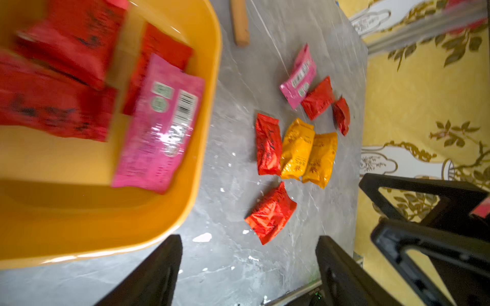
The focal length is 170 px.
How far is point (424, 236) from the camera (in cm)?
8.1
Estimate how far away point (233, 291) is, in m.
0.281
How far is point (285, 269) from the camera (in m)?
0.359
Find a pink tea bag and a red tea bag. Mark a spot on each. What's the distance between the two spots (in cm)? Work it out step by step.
Pink tea bag: pixel (169, 100), depth ≈ 17.1 cm
Red tea bag: pixel (320, 98), depth ≈ 38.0 cm
Gap in the image plane ≈ 25.0 cm
Depth gap = 38.0 - 17.1 = 20.9 cm
Distance = √(gap in the image plane² + depth gap²) = √(25.0² + 20.9²) = 32.6 cm
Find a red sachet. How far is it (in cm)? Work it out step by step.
Position in the image: (269, 217)
Opposite edges: (255, 232), (288, 196)
Apparent size = √((288 - 255)² + (232 - 196)²) = 49 px
Physical size ≈ 8.5 cm
Distance from the camera = focal length · physical size / apparent size = 170 · 8.5 / 49 = 29.5 cm
